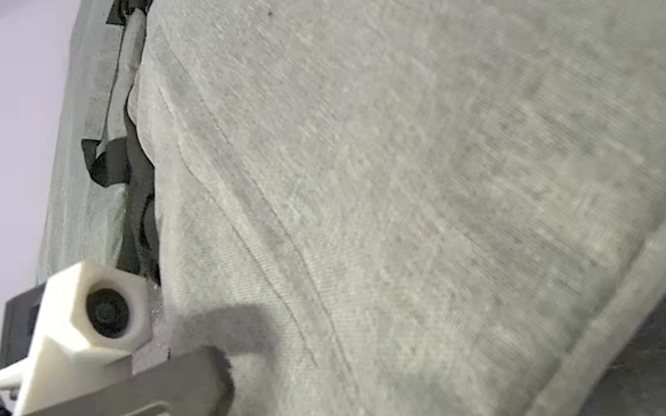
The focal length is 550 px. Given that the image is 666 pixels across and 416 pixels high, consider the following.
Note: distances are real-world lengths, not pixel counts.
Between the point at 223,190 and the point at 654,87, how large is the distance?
134 mm

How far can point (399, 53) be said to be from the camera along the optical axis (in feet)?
0.371

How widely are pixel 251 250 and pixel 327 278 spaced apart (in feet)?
0.129

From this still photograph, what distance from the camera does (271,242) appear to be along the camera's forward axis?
0.495 ft

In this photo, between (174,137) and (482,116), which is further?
(174,137)

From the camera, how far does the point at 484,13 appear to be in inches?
3.74

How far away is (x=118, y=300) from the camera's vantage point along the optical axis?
192 millimetres

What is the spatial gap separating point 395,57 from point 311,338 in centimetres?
6.2

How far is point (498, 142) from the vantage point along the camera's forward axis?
8.7cm

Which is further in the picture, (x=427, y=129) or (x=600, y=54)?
(x=427, y=129)

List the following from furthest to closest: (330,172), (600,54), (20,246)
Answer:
1. (20,246)
2. (330,172)
3. (600,54)

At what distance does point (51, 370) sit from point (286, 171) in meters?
0.096

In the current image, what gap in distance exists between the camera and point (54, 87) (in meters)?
0.751

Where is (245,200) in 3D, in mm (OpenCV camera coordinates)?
(-24, -2, 168)

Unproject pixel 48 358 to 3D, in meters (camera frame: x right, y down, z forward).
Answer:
(-0.084, 0.043, 0.181)

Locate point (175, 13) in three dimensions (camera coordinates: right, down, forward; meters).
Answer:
(-0.065, -0.077, 0.255)

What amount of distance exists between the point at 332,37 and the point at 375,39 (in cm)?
2.1

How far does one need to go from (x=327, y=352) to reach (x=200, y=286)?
71 mm

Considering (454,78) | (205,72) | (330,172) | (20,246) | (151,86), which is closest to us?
(454,78)

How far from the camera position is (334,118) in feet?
0.430

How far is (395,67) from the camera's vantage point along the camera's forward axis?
11.3 centimetres

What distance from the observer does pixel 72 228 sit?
61.3 centimetres

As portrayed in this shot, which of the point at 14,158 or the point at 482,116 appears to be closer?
the point at 482,116
